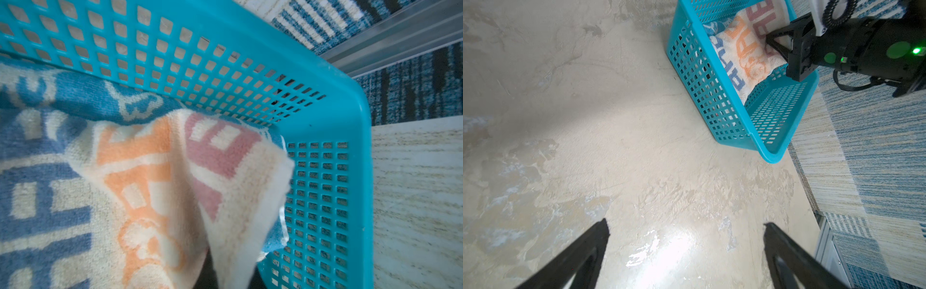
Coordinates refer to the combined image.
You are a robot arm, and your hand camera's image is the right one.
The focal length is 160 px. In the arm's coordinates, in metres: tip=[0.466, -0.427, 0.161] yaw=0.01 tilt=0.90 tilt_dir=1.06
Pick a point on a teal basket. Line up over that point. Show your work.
Teal basket: pixel (713, 105)
Spot straight below the gripper: (625, 209)
Gap right in the picture ≈ 0.104 m
Gap up in the picture ≈ 0.141 m
Picture right, in the arm's axes = (cos(yaw), sin(yaw)) = (cos(0.01), sin(0.01)) = (1.000, 0.010)
Picture up, in the arm's axes = (-sin(yaw), cos(yaw)) = (-0.010, 1.000)
Move = gap right · picture right + gap up · picture up = 0.104 · (1.000, 0.010) + 0.141 · (-0.010, 1.000) = (0.103, 0.142) m
Target = tip + move = (0.466, -0.427) + (0.103, 0.142) = (0.569, -0.285) m
Distance to move = √(0.103² + 0.142²) = 0.175 m
Lined up before moving (within 0.02 m)? 0.175 ≥ 0.02, so no
